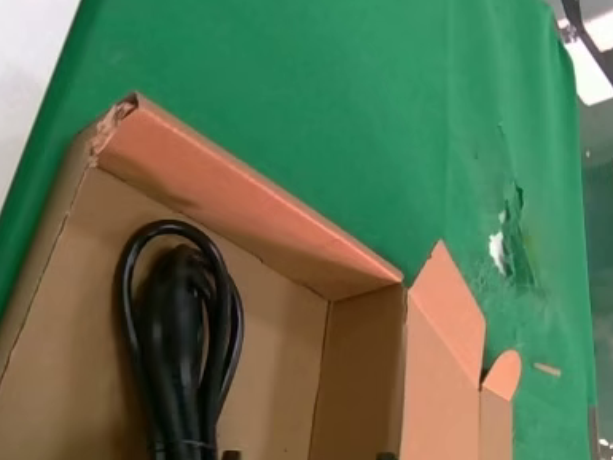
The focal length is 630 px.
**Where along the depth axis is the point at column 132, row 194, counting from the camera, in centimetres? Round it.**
28

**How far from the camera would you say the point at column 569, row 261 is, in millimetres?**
671

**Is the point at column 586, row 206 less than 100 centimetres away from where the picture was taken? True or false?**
false

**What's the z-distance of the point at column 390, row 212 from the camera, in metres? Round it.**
0.44

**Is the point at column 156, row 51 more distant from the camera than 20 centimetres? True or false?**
true

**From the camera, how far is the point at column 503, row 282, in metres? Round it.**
0.55

